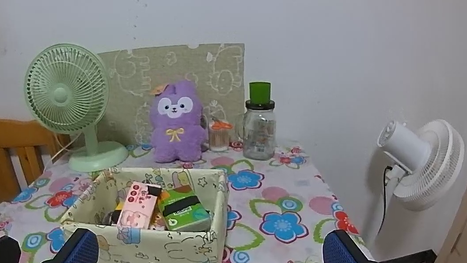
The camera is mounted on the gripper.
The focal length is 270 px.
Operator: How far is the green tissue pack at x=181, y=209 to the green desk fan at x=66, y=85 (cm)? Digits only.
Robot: 39.6
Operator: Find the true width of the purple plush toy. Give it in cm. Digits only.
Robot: 12.5
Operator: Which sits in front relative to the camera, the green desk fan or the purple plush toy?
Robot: green desk fan
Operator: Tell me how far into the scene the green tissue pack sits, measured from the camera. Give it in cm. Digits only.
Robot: 33.9
